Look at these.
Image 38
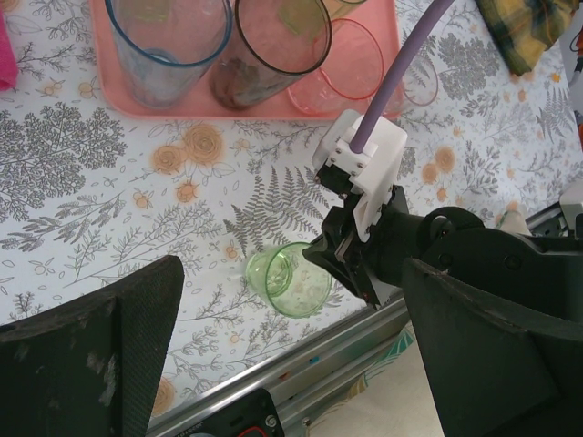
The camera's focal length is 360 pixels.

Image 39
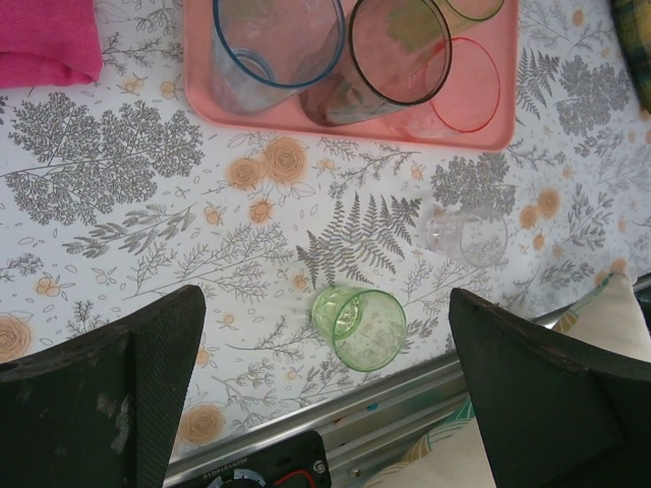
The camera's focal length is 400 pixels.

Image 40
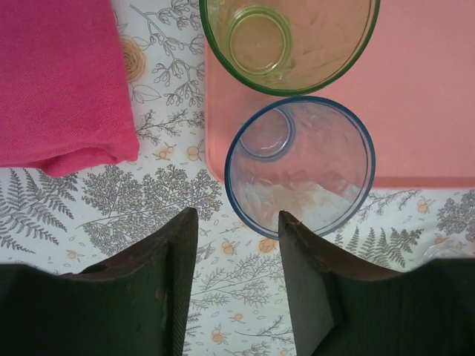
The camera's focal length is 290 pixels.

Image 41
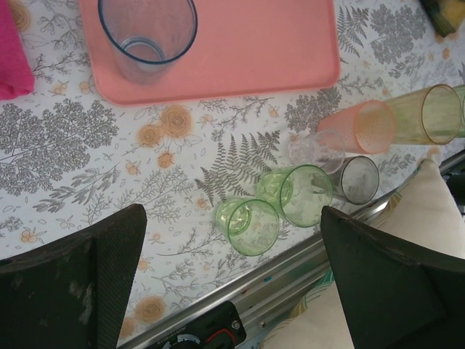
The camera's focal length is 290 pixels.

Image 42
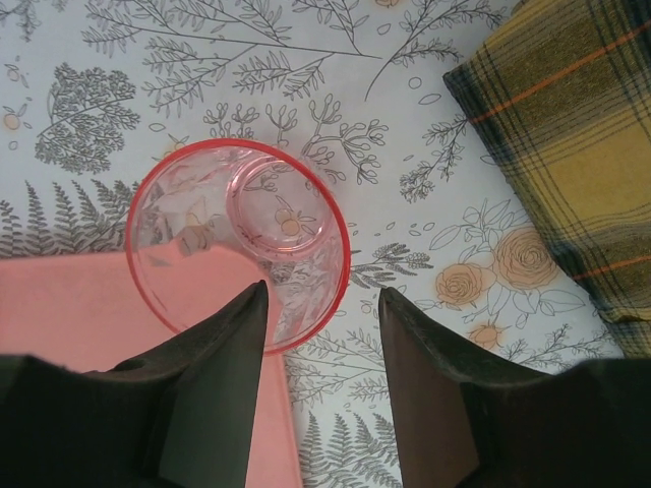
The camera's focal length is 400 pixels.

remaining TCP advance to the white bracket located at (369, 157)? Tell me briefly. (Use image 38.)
About 0.077 m along the axis.

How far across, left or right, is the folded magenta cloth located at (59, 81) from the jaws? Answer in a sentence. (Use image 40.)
That's 0.145 m left.

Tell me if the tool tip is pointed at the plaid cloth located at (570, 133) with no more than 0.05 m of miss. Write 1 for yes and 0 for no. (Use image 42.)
0

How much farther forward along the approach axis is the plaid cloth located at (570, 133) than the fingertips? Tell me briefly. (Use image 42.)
About 0.065 m along the axis.

